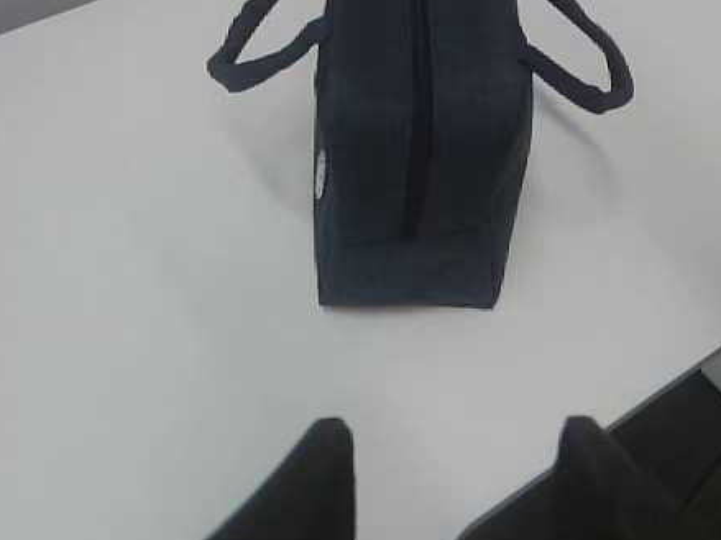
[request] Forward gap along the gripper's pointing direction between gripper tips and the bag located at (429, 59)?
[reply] Approximately 0.322m
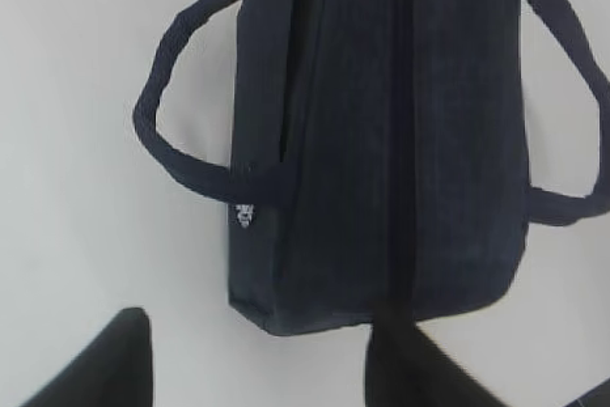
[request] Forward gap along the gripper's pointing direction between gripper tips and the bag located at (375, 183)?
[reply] Approximately 0.163m
